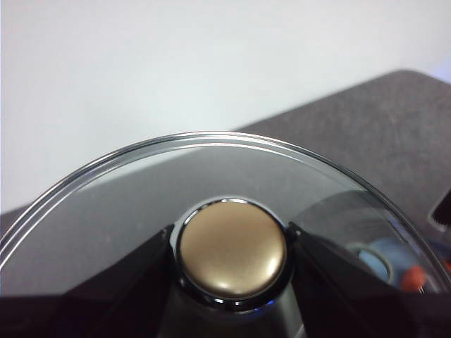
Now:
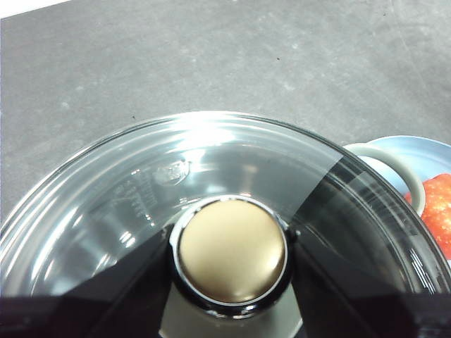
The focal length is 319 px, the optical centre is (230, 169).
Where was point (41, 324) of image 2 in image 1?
on the gripper
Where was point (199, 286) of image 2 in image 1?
moved
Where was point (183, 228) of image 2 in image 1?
moved
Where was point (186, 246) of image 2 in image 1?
moved
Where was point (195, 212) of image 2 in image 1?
moved
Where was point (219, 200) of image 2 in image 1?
moved
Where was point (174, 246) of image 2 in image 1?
moved
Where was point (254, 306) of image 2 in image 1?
moved
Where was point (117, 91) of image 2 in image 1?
hidden
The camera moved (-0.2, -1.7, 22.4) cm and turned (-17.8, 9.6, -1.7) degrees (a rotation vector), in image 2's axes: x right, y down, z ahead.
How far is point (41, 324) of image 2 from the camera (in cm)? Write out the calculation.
In image 1: it moves with the camera, so can't triangulate
Depth ≈ 5.4 cm
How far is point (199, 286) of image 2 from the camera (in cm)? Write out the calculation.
In image 1: it moved, so can't triangulate
Depth ≈ 10.8 cm
